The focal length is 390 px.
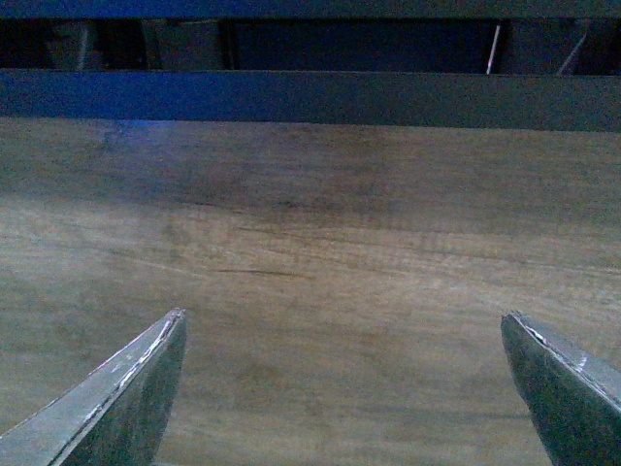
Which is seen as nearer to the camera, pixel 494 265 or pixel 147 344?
pixel 147 344

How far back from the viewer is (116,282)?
0.33 meters

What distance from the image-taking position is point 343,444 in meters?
0.41

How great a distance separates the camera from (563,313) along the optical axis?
0.977 ft

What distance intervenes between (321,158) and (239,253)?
0.330 feet

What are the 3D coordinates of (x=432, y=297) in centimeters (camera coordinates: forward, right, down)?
(30.2, 9.5, 4.7)

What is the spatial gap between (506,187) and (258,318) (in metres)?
0.22

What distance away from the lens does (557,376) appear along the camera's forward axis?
80 mm

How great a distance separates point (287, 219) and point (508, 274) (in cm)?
16.9

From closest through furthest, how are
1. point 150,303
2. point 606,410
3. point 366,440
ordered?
point 606,410, point 150,303, point 366,440

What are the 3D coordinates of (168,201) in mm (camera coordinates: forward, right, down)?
(290, -107, -27)

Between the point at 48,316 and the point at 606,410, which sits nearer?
the point at 606,410

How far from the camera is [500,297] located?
0.972 ft

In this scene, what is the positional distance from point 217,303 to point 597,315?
0.992 ft

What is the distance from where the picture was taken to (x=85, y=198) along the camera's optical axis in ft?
0.97

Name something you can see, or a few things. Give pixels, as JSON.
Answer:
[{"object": "black crossbar", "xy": [310, 97]}]

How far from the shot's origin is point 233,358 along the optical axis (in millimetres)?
358

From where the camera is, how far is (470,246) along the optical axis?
0.28m
